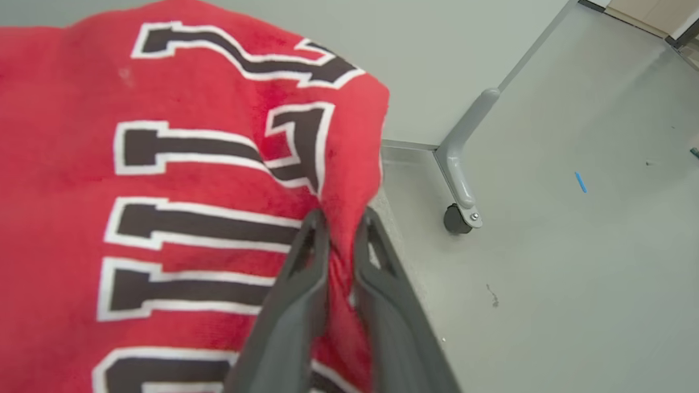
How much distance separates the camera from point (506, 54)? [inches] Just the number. 25.9
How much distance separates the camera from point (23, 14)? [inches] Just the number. 17.1
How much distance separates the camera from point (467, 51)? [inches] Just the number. 25.1
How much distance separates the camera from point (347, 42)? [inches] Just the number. 22.5
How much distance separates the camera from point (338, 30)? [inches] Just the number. 21.6
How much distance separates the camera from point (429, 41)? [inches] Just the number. 23.8
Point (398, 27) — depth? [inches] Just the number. 22.5
